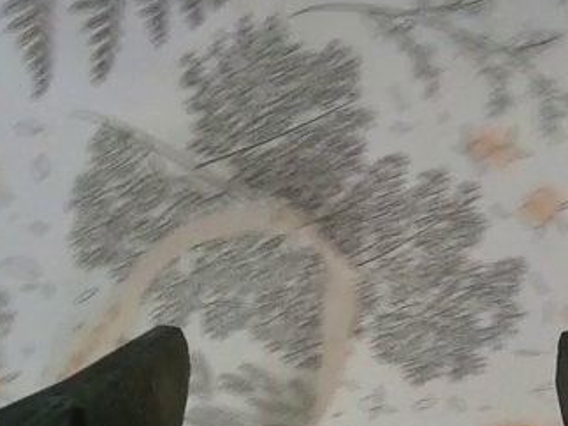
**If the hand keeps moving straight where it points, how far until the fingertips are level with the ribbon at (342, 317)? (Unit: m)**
0.055

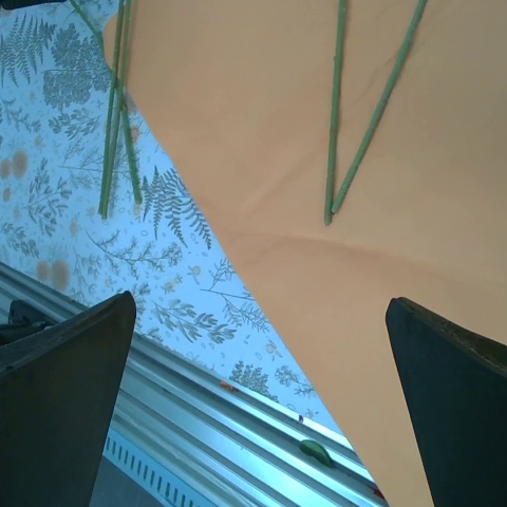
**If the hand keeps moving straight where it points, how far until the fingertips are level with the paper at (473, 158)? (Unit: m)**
0.146

